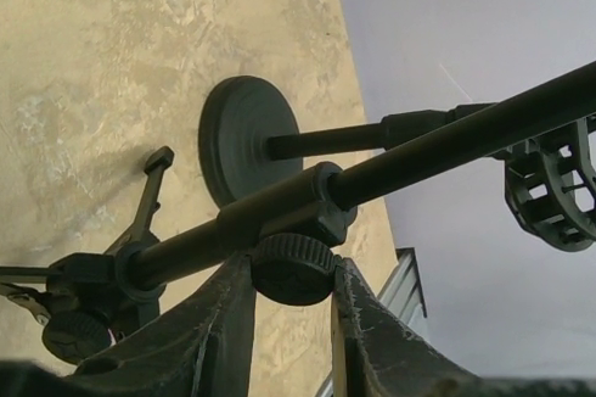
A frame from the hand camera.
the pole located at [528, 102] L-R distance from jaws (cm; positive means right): +5.2
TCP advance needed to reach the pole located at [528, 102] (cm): 0.6
